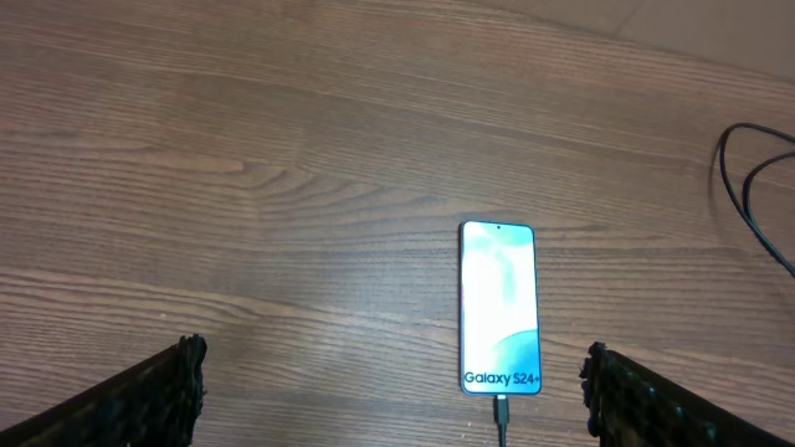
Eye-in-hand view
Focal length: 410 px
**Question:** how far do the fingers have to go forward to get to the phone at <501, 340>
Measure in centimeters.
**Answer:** Approximately 21.1 centimeters

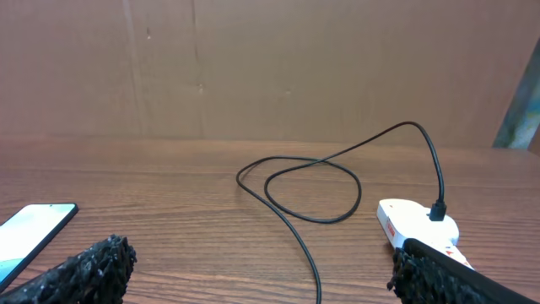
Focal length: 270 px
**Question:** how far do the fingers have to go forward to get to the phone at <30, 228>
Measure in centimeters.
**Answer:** Approximately 20.4 centimeters

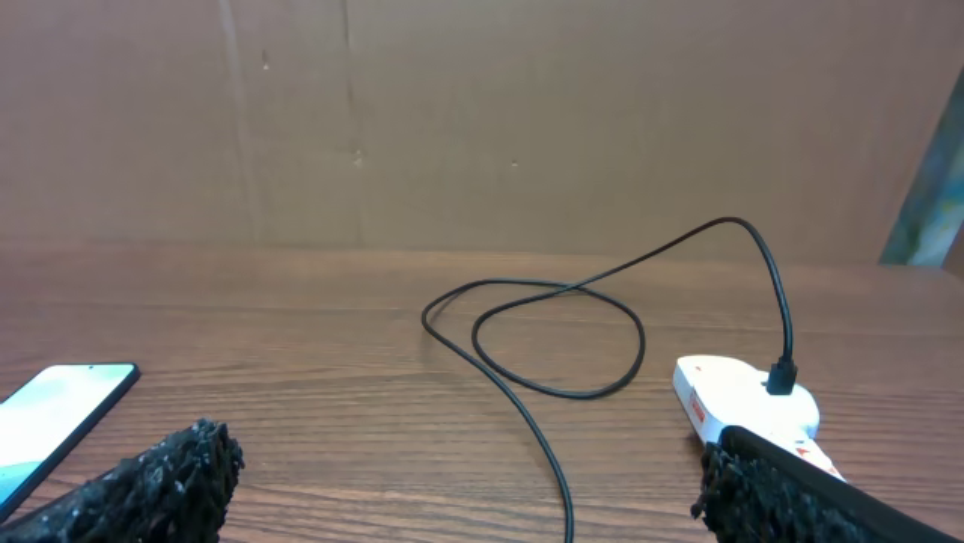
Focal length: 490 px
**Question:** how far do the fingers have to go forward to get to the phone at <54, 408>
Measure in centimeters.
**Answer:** Approximately 20.4 centimeters

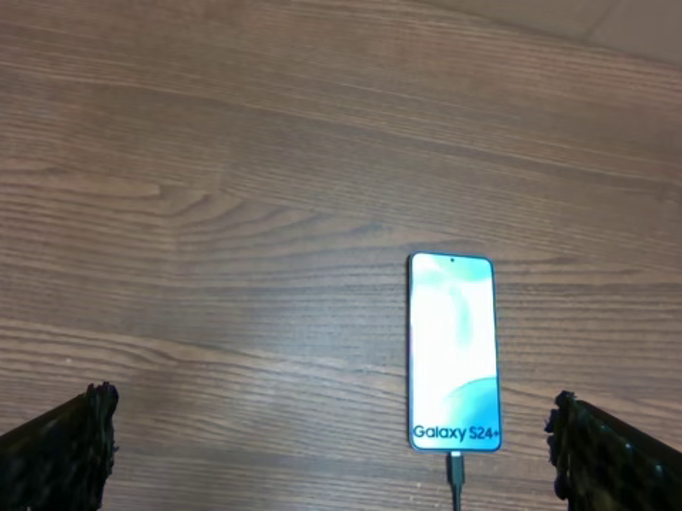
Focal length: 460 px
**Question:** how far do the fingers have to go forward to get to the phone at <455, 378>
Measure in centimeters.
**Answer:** Approximately 21.7 centimeters

